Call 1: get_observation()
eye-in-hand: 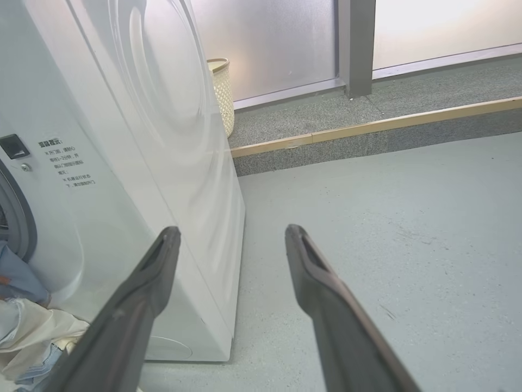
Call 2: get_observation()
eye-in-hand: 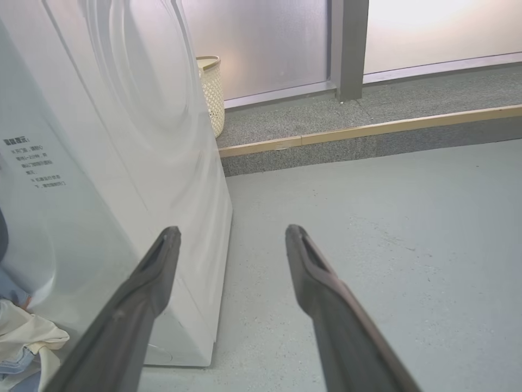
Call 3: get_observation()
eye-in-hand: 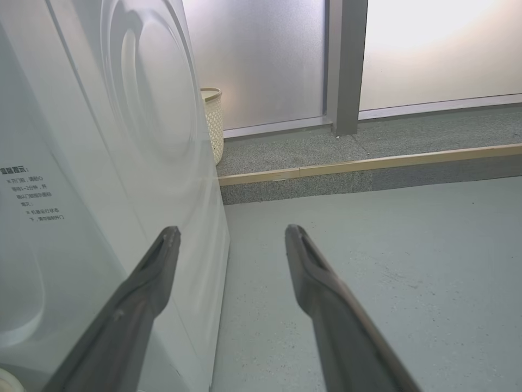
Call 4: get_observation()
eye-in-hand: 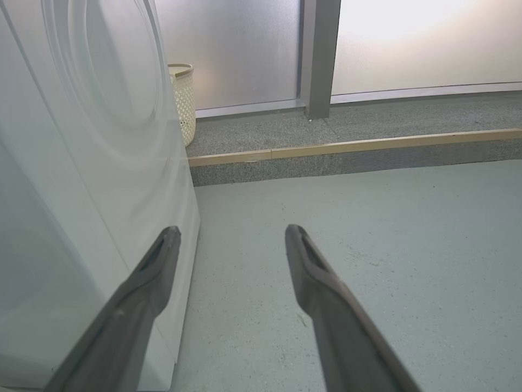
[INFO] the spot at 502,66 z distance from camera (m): 1.188
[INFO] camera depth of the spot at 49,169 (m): 0.190
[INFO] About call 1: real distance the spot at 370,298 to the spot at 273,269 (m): 0.217
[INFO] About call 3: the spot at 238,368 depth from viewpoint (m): 0.513
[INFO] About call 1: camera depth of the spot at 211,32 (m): 1.042
